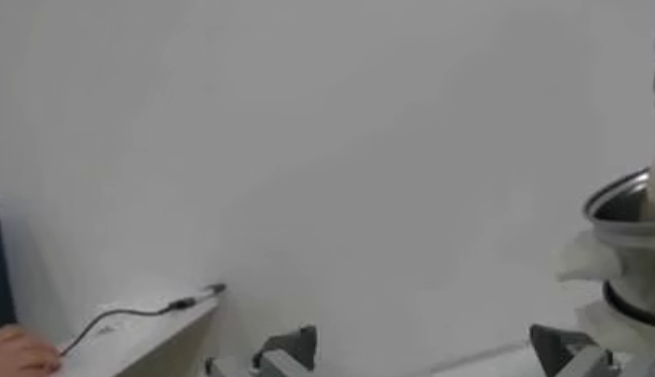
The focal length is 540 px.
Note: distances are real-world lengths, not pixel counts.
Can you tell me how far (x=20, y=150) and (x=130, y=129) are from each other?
19.8 cm

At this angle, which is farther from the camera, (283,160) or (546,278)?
(283,160)

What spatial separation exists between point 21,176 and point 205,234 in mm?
324

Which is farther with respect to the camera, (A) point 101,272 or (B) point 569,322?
(A) point 101,272

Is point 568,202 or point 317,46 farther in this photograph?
point 317,46

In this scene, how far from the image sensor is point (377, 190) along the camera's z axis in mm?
759

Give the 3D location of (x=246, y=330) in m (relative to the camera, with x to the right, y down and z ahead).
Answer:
(-0.122, 0.218, 0.830)

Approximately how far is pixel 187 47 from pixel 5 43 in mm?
306

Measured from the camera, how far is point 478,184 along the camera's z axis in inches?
28.30

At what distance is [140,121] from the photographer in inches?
33.55

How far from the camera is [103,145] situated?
0.873m

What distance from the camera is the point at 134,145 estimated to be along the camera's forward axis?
0.858m

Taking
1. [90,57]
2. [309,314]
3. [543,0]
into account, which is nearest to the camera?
[543,0]

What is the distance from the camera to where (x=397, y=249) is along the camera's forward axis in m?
0.757

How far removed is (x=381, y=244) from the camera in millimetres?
763

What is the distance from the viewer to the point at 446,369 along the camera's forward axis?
0.737 m

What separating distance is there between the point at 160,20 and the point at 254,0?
149 mm

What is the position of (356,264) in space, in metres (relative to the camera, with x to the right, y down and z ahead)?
(0.044, 0.110, 0.775)

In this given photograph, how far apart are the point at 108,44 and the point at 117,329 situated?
421 mm

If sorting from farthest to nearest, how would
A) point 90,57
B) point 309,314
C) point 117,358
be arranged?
1. point 90,57
2. point 309,314
3. point 117,358

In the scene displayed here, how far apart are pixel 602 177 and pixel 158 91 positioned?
0.650 meters

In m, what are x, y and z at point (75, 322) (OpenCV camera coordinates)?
(-0.403, 0.218, 0.910)

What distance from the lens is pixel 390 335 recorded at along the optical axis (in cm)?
77.0
